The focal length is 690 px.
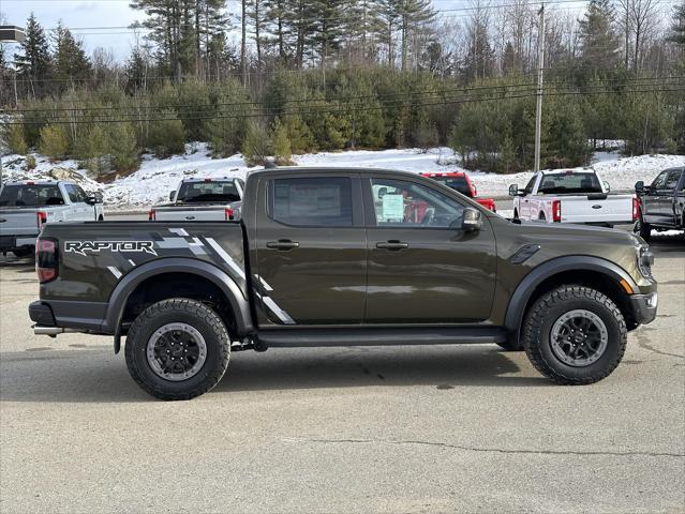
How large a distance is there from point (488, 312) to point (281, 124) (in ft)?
144

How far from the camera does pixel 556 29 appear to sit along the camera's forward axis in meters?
67.8

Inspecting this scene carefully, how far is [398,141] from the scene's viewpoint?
168 feet

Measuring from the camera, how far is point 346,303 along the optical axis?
5785 mm

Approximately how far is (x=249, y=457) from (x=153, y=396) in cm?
161

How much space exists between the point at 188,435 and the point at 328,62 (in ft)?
206

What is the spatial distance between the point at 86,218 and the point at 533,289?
13.6 m

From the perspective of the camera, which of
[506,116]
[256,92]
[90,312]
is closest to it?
[90,312]

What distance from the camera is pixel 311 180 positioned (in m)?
5.99

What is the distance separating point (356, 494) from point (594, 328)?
293cm

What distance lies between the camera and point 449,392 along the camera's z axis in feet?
19.4

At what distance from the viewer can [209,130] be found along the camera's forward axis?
49.6 metres

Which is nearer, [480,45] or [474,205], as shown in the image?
[474,205]

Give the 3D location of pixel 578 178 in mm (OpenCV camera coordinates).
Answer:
(5844, -1953, 17000)

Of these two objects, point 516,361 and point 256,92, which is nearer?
point 516,361

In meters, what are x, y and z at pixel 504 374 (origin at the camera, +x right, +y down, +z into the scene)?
(1.52, 1.10, 6.45)

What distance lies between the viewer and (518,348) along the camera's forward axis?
608 centimetres

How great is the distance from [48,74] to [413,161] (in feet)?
150

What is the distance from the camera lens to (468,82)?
54.0m

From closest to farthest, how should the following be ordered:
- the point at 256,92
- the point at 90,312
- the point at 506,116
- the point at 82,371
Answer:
1. the point at 90,312
2. the point at 82,371
3. the point at 506,116
4. the point at 256,92

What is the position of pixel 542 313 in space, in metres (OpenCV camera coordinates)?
(1.70, 0.48, 5.81)

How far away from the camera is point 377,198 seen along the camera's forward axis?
5945mm

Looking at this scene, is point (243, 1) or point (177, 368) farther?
point (243, 1)
